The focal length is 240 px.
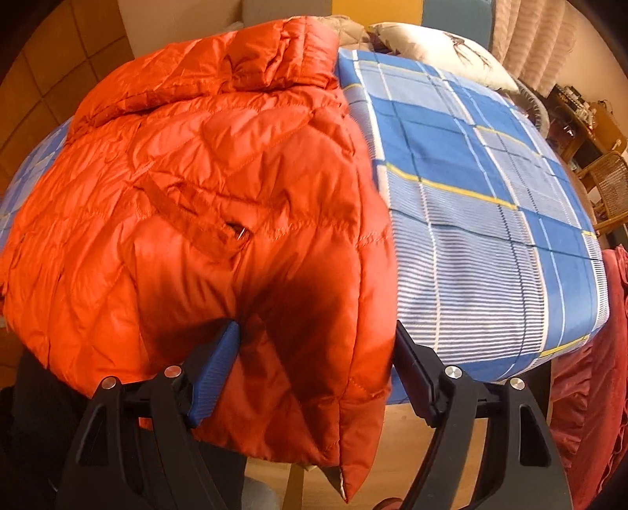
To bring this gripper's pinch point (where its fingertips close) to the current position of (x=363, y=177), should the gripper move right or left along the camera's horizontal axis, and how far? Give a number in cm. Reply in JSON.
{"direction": "right", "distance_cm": 2.5}

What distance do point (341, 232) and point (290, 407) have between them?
3.28 inches

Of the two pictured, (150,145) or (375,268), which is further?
(150,145)

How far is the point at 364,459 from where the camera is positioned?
3.26 inches

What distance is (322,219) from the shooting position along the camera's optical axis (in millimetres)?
113

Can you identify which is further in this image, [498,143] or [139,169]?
[498,143]

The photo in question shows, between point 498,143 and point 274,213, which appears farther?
point 498,143

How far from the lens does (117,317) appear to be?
0.101 meters

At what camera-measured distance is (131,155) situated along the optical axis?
0.523ft

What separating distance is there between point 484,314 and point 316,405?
13.2cm

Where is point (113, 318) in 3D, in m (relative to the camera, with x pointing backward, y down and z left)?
(-0.099, 0.031, 0.113)

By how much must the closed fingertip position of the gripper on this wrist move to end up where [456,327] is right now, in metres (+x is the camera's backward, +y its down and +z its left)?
(-0.006, 0.006, -0.093)

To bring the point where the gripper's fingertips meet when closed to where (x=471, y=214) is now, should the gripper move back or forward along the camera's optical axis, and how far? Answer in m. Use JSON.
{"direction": "forward", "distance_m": 0.045}

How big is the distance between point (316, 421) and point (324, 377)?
2.2 centimetres

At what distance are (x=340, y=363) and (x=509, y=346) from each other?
0.146 m

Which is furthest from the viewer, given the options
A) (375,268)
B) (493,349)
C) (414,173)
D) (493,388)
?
(414,173)

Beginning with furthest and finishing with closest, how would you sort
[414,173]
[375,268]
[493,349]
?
[414,173] → [493,349] → [375,268]

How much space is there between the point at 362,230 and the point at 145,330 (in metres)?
0.129

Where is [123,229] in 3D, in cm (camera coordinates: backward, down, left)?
(-11.6, -2.1, 11.9)

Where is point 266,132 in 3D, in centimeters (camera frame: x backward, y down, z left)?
(-15.4, -9.5, 3.4)

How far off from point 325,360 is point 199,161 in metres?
0.157

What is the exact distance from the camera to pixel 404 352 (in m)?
0.090

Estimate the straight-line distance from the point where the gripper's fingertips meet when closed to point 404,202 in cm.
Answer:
11.7

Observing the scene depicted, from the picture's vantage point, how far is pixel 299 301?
102 mm

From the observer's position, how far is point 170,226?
0.119 meters

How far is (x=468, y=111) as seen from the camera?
0.261m

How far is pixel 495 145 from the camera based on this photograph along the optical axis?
0.752ft
